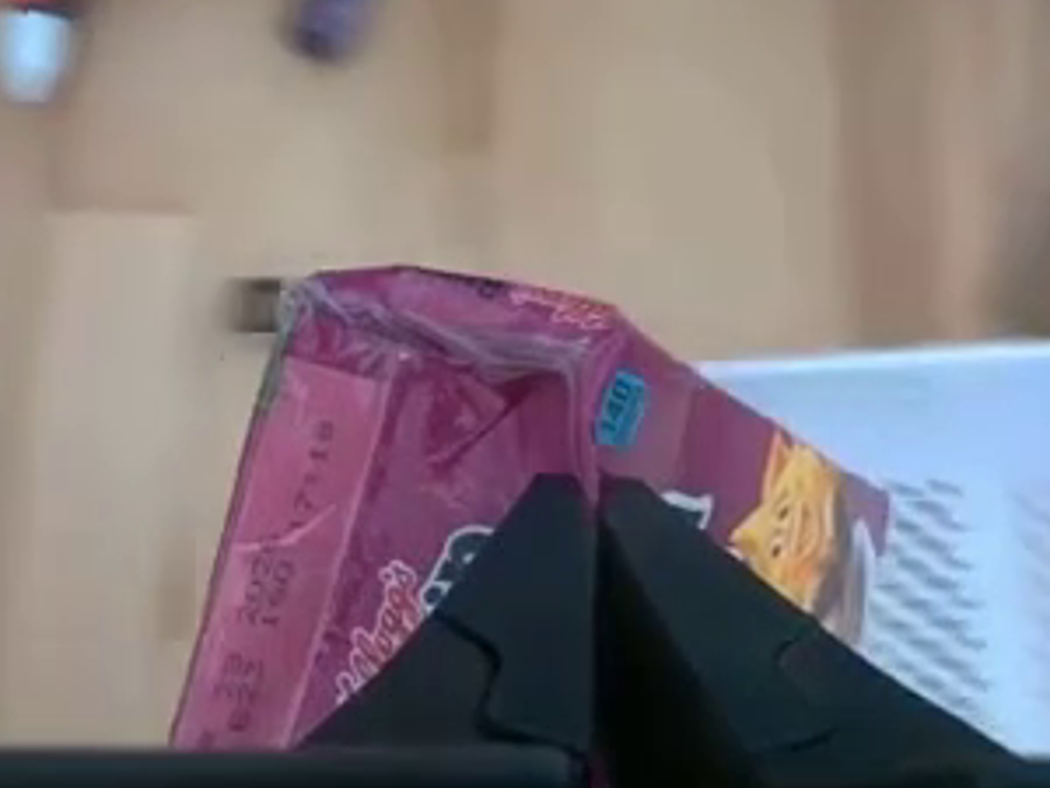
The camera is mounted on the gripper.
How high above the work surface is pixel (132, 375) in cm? 0.0
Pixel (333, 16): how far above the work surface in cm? 1.6
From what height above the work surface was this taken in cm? 33.0
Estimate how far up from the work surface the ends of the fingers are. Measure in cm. 22.0
